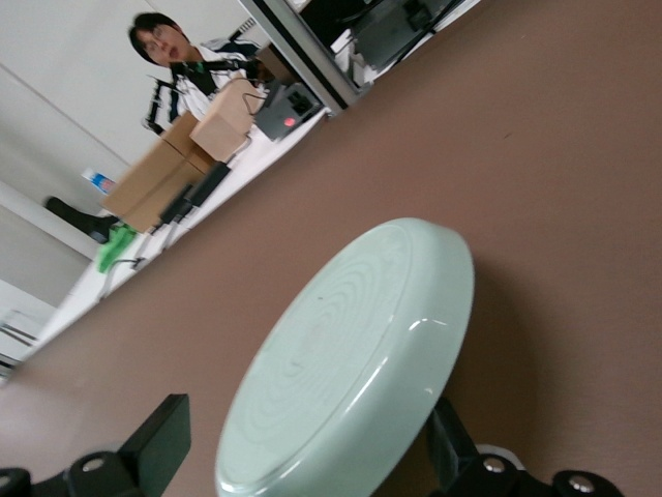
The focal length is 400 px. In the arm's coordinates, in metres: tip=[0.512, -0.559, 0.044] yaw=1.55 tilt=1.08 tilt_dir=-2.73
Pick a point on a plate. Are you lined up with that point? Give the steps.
Plate: pixel (352, 352)
Going straight down, the gripper lands at: (311, 405)
Error right in the picture: about 0.022 m
Error up in the picture: about 0.017 m
Picture right, in the arm's axes = (cos(yaw), sin(yaw)) = (cos(1.55), sin(1.55)) = (0.021, 1.000)
Picture up, in the arm's axes = (-sin(yaw), cos(yaw)) = (-1.000, 0.021)
Move = error right * picture right + error up * picture up = 0.022 * (0.021, 1.000) + 0.017 * (-1.000, 0.021) = (-0.017, 0.022) m
Target = tip + move = (0.512, -0.559) + (-0.017, 0.022) = (0.495, -0.537) m
Length of the move = sqrt((-0.017)^2 + 0.022^2) = 0.028 m
Lined up (within 0.02 m)? 0.028 >= 0.02, so no
